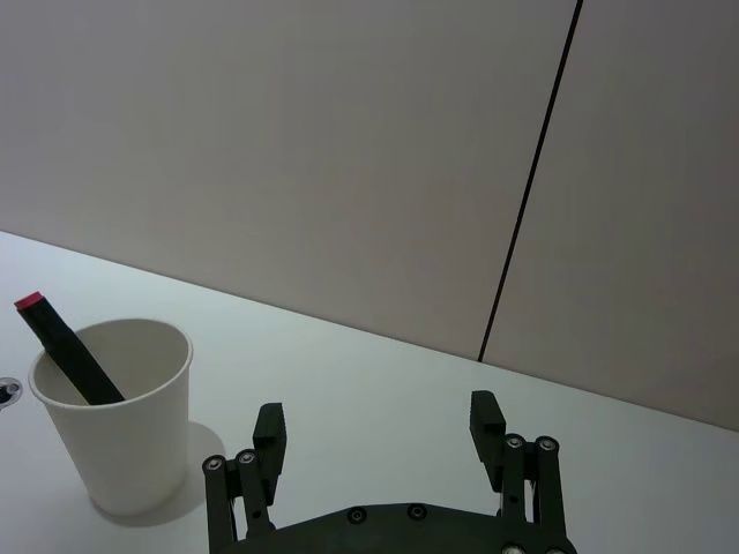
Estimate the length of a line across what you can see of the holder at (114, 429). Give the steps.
Real size ≈ 12.8 cm
Opposite edges: (89, 327), (179, 487)
Size in pixels = √((179 − 89)² + (487 − 327)²) = 184 px
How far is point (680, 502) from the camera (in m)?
0.369
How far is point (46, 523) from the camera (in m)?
0.301
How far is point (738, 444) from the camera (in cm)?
42.7
